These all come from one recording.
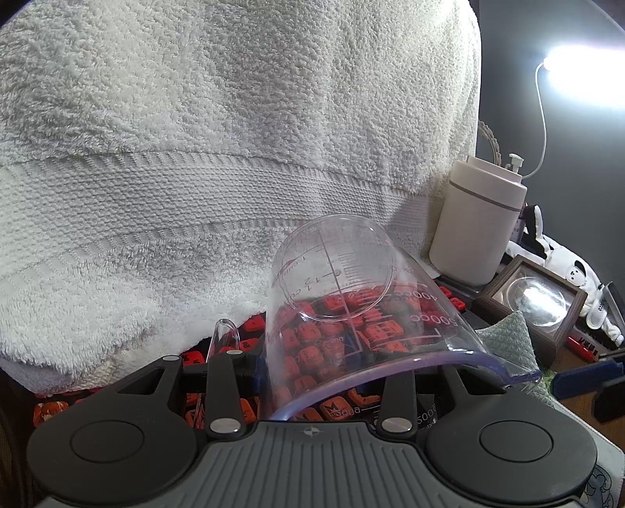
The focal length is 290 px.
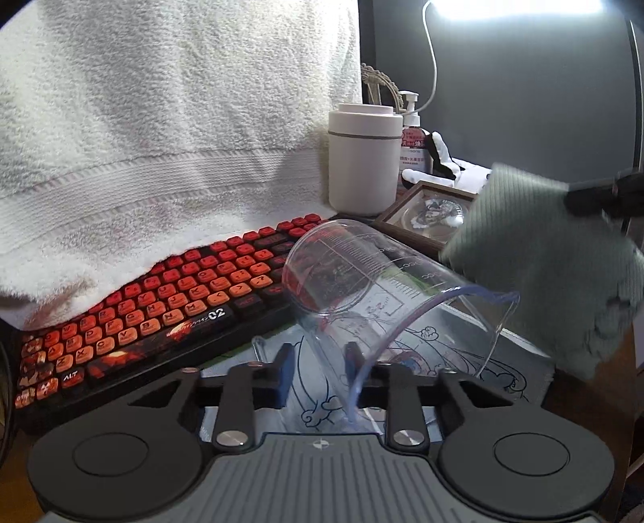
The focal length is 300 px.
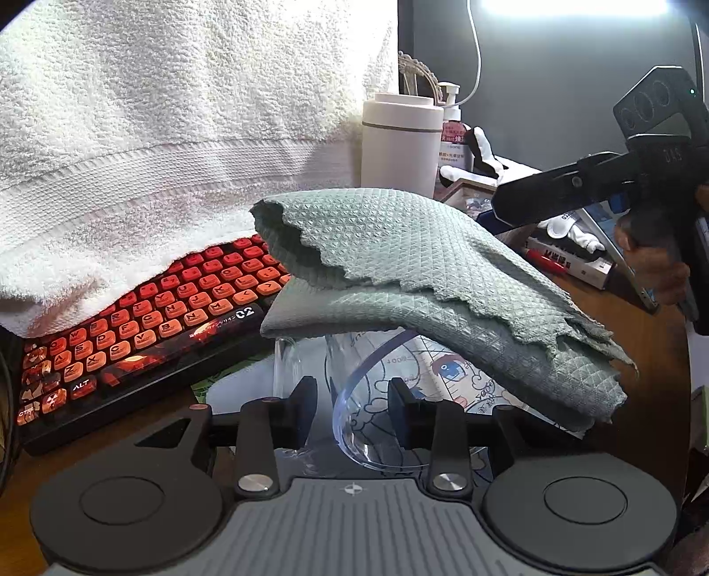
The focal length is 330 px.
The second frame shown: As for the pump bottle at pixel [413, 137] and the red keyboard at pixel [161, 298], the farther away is the pump bottle.
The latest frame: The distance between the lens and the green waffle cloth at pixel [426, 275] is 8.7 centimeters.
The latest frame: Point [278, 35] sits 27.1 centimeters from the camera.
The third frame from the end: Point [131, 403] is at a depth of 6.1 centimeters.
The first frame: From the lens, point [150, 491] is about 3.7 centimeters away.
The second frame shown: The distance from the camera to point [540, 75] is 31.0 centimeters.
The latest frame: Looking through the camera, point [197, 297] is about 23.9 centimeters away.
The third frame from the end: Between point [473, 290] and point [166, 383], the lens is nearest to point [166, 383].
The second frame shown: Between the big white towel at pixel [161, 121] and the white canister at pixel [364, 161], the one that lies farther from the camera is the white canister.
